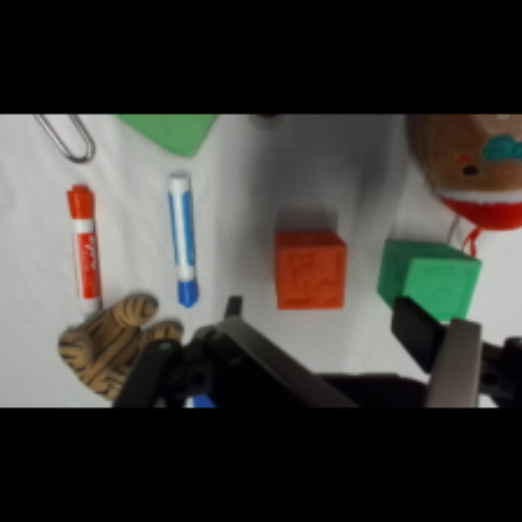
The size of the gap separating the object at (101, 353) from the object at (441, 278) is 8.0 inches.
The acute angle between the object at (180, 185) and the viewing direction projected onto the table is 1°.
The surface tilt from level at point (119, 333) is 66°.
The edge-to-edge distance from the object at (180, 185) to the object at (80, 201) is 2.9 inches.
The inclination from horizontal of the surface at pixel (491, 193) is 42°.
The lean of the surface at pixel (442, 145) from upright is 29°.
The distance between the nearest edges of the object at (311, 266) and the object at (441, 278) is 1.9 inches.
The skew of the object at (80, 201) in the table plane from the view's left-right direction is 86°.
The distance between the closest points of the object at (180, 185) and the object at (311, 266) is 3.0 inches.
